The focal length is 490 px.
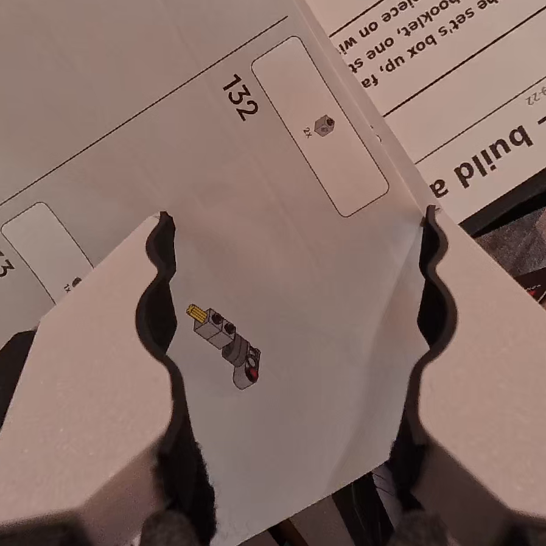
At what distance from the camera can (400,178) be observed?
0.14 m

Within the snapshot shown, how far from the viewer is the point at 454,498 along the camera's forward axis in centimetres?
6.7

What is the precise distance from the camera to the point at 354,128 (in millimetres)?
143

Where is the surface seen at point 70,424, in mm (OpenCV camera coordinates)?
(-29, 22, 74)

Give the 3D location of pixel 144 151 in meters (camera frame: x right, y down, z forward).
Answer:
(-0.037, -0.036, 0.146)

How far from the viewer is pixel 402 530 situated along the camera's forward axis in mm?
59

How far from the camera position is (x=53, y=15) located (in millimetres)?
138

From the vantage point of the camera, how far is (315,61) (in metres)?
0.14

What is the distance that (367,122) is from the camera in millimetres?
143

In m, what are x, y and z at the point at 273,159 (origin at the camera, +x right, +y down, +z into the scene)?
(0.001, -0.034, 0.145)

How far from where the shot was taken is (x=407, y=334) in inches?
5.92

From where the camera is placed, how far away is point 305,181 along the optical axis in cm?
14.5
